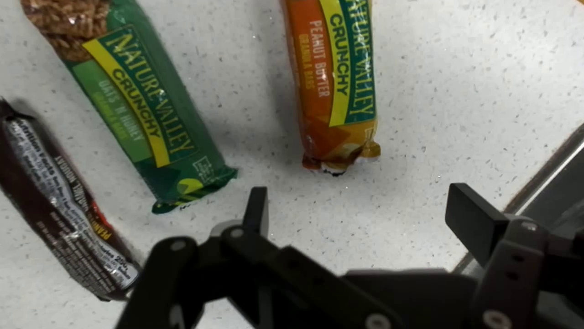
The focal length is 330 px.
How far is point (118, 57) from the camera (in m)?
0.15
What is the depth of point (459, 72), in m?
0.19
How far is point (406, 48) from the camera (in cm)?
18.0
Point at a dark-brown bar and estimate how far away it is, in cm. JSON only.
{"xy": [59, 206], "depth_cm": 18.4}
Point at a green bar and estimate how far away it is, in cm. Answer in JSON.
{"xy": [145, 105], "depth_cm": 16.1}
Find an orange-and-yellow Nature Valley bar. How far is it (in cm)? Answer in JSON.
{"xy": [336, 82], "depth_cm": 15.9}
